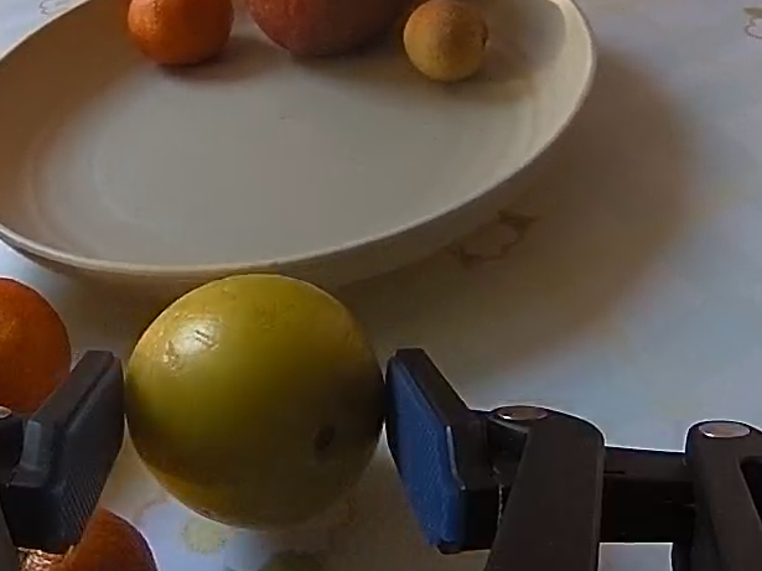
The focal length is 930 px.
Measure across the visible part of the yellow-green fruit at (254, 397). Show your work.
Real span ≈ 4.0 cm
Edges: (254, 274), (254, 529)
Span in the image = 529 - 274 = 255 px
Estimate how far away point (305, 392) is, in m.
0.130
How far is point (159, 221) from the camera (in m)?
0.262
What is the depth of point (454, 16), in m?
0.283
